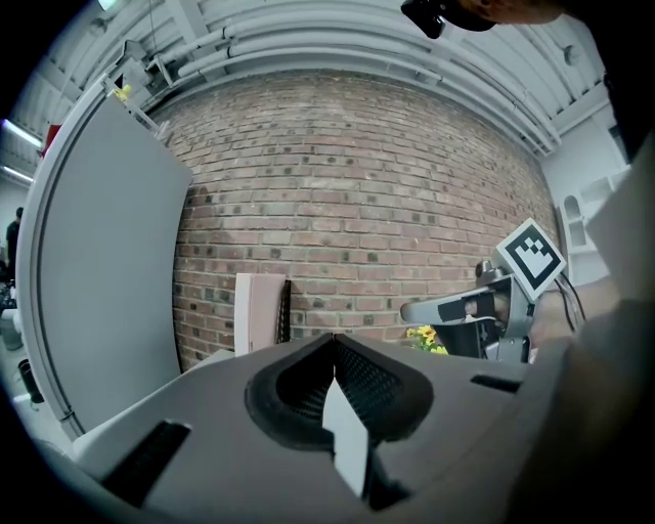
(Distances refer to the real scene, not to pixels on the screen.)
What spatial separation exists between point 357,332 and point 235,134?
1087mm

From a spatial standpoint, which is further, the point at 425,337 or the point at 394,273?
the point at 394,273

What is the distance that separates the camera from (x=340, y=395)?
0.344 metres

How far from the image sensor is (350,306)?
1.792 ft

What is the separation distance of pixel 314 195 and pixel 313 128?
1.254ft

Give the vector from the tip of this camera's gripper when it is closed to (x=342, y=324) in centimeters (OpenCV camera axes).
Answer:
(4.0, 18.5, 42.8)

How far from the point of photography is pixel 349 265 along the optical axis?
0.560 meters

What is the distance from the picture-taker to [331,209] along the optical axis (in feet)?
1.885

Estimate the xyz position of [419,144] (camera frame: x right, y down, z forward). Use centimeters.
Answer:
(46.6, -59.8, 62.5)

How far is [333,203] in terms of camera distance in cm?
57.8

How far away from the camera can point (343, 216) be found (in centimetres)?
57.4

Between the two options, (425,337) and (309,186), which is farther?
(309,186)

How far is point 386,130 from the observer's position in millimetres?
624

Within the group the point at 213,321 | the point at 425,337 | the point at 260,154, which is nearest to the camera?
the point at 425,337

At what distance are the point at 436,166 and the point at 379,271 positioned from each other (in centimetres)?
63.0

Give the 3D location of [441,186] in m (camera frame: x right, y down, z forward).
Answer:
(0.541, -0.353, 0.608)

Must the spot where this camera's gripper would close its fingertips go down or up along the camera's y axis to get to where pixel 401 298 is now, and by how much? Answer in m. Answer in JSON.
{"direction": "down", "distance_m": 0.096}

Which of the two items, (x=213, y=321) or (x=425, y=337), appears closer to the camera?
(x=425, y=337)

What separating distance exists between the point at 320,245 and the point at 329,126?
0.596 metres

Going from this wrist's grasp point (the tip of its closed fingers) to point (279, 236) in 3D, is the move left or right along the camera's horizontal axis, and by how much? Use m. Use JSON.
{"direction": "left", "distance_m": 0.192}

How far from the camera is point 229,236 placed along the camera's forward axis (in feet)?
1.804

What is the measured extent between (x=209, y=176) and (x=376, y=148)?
792mm

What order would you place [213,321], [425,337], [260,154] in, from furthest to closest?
[260,154] > [213,321] > [425,337]

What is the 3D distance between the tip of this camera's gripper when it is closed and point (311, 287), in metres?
0.445

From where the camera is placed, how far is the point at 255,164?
1.905 ft

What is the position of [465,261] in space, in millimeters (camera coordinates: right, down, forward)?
(630, 8, 581)

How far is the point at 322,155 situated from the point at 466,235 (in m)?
0.762
